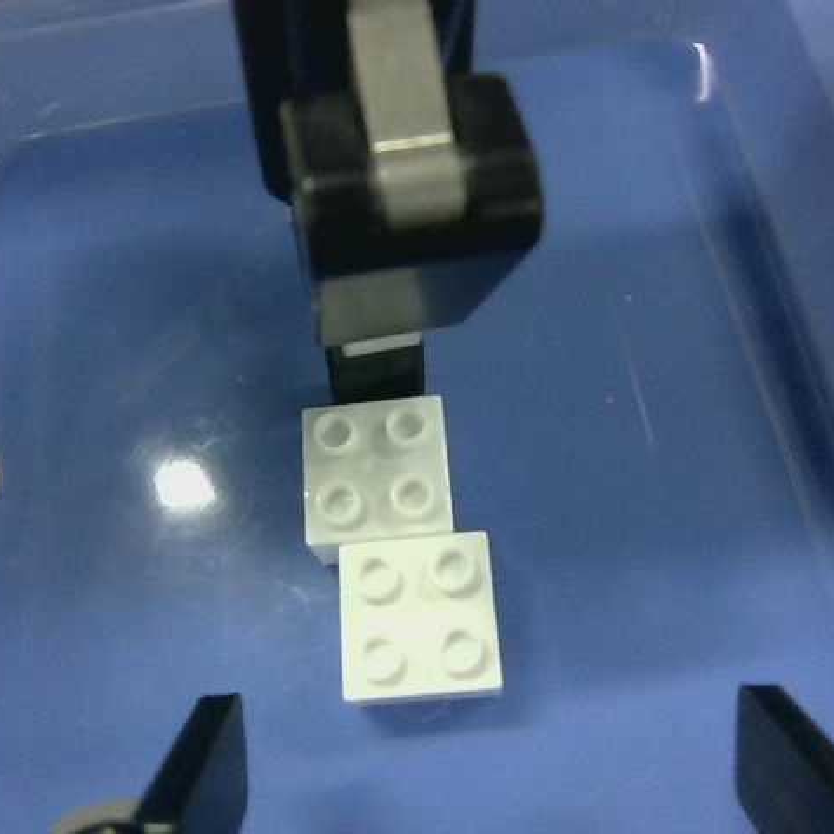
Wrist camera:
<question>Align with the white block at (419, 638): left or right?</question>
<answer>left</answer>
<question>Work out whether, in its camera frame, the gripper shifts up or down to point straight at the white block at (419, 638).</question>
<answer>up</answer>
